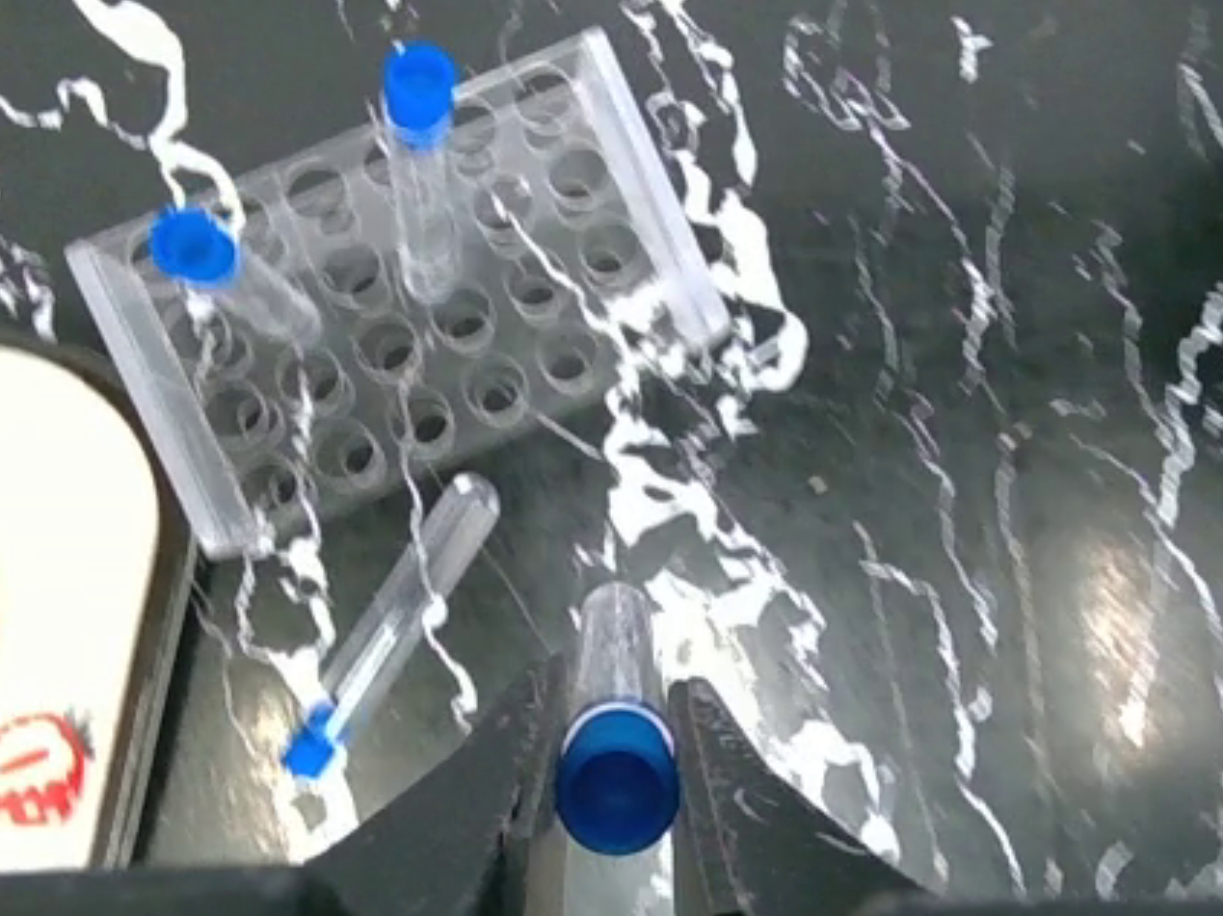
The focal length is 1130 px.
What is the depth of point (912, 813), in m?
0.310
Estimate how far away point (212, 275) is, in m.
0.204
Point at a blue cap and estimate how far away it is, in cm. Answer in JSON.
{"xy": [617, 772], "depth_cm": 12.1}
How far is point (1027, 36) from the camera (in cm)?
30.5
